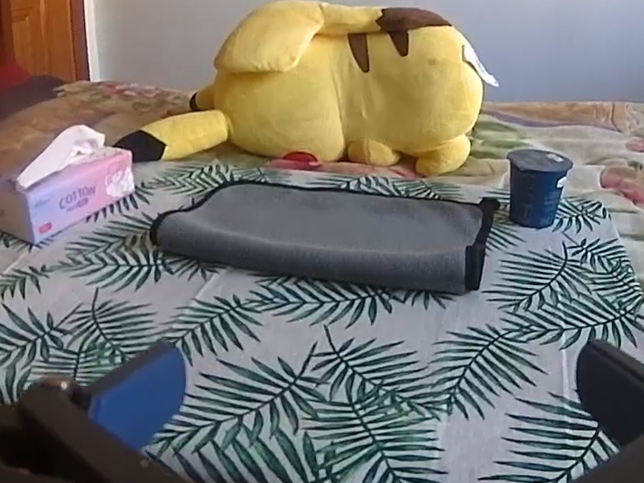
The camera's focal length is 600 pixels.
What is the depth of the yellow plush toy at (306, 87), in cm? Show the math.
Actual size ~ 21.1 cm
Edges: (304, 152), (311, 1)
Size in pixels = sqrt((311 - 304)**2 + (152 - 1)**2) = 151 px
Depth = focal length * actual size / size in pixels = 600 * 21.1 / 151 = 83.8 cm
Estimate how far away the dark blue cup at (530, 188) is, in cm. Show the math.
Actual size ~ 5.1 cm
Edges: (510, 188), (561, 188)
Size in pixels = 561 - 510 = 51 px
Depth = focal length * actual size / size in pixels = 600 * 5.1 / 51 = 60.0 cm
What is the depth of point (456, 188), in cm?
67.6
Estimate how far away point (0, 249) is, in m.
0.50
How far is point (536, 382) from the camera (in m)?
0.37
